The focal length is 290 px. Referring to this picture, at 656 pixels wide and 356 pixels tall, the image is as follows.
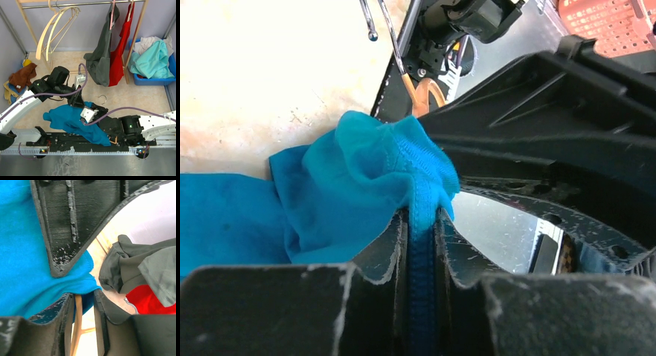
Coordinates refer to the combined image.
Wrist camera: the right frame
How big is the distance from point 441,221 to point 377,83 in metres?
0.351

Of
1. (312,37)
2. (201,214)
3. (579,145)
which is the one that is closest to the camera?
(579,145)

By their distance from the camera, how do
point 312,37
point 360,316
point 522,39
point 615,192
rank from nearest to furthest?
point 360,316, point 615,192, point 312,37, point 522,39

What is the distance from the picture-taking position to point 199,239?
0.279m

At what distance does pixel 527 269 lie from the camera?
0.657 meters

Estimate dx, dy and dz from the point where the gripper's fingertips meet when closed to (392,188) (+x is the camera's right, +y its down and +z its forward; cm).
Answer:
(-1.6, -1.4, 0.2)

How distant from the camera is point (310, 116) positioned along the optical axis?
369mm

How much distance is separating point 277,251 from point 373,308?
1.022 ft

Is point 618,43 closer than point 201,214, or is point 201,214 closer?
point 201,214

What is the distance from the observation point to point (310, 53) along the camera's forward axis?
367mm

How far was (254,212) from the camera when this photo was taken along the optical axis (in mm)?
305

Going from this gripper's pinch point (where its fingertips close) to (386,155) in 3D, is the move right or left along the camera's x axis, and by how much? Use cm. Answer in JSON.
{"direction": "left", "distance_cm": 2.1}

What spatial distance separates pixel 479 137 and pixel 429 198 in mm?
36

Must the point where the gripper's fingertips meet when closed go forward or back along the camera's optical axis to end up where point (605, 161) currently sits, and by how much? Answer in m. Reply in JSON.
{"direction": "back", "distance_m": 0.035}

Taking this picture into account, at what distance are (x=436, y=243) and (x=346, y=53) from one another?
0.370 meters

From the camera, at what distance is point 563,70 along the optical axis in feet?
0.450

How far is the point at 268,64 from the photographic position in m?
0.338

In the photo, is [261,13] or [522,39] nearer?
[261,13]

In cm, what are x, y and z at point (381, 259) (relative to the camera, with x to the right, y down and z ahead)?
(-1.2, 2.4, 8.5)

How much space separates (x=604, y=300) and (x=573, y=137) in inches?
3.89

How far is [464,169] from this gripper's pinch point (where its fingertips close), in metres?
0.033

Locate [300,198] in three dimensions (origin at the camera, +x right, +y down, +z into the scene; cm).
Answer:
(-13.4, 2.2, 32.0)

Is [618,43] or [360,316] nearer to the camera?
[360,316]

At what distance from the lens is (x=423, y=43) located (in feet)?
1.523

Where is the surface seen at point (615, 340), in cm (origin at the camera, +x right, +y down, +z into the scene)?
(2.0, 1.6, 2.9)

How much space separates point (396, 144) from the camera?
0.158m

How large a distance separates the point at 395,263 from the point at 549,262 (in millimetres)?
732
